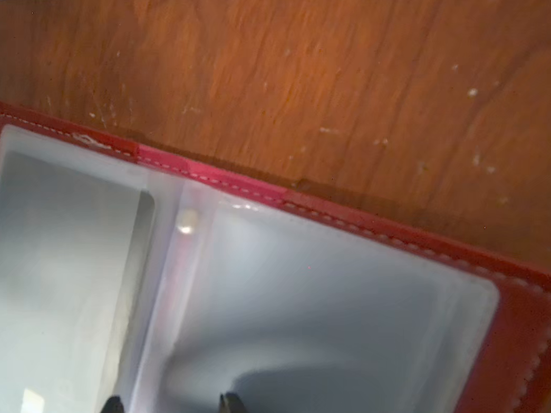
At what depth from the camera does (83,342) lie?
9.6 centimetres

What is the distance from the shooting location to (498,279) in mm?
90

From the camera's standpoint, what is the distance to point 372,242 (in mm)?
89

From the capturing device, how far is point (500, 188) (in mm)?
93

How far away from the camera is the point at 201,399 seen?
93 millimetres

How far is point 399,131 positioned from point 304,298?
0.042 m

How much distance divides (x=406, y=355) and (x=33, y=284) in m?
0.104

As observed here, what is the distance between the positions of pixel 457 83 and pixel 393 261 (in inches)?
1.53

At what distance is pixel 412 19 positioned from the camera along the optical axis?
93 mm

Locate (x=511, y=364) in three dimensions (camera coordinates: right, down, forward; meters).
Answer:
(0.046, 0.031, 0.090)

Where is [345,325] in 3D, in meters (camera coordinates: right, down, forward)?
(0.014, 0.026, 0.089)

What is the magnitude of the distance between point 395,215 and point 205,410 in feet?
0.219

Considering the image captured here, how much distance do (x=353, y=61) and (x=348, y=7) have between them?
1.2cm

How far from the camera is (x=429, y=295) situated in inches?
3.46

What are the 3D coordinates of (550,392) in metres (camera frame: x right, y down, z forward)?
(0.054, 0.036, 0.092)

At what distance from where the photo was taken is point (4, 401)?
0.336 feet

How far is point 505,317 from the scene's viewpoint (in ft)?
0.295
